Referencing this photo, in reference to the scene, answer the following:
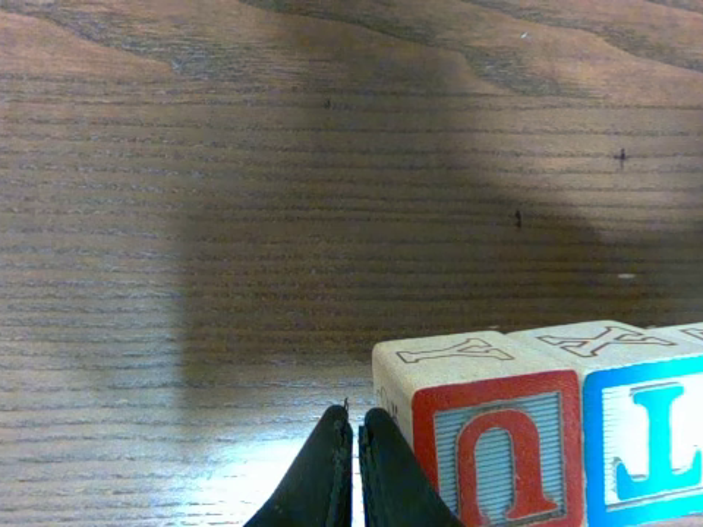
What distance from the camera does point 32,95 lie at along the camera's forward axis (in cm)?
11.8

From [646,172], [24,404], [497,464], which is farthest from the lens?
[646,172]

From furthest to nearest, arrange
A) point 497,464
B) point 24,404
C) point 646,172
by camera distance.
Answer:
1. point 646,172
2. point 24,404
3. point 497,464

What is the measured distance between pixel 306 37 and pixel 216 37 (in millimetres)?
24

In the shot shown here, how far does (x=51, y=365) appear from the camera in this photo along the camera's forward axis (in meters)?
0.12

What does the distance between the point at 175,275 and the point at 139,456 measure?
4.7 cm

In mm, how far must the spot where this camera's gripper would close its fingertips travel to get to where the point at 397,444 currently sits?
22

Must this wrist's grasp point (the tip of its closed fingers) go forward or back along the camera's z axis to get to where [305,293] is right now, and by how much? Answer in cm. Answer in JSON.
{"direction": "forward", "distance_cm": 3.2}

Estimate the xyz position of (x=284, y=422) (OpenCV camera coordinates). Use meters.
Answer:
(-0.018, 0.042, 0.126)

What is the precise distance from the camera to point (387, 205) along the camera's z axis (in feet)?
0.42

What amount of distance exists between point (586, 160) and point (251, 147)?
0.10 m

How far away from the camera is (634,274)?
13.9cm

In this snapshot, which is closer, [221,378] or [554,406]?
[554,406]

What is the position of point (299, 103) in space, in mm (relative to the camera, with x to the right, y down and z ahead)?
(-14, -43, 127)

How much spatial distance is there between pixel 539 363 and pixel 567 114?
0.285 ft

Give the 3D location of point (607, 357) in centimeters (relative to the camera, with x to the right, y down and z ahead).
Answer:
(4.6, 1.7, 8.4)

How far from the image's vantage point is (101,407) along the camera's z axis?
0.12m

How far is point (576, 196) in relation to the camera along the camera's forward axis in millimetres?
137

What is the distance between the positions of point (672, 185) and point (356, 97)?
0.325ft

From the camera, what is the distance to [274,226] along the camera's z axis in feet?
0.41

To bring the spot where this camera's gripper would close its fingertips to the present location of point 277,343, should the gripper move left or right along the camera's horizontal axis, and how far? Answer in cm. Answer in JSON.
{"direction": "left", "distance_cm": 2.0}

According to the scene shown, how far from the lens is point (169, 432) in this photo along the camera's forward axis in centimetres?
12.2

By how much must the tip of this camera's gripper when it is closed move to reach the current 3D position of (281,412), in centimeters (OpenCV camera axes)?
(-1.9, 0.5, 3.1)

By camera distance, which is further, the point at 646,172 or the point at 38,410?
the point at 646,172

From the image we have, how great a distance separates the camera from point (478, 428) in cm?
7.6

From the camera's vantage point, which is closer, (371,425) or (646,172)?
(371,425)

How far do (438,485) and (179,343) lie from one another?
0.08 metres
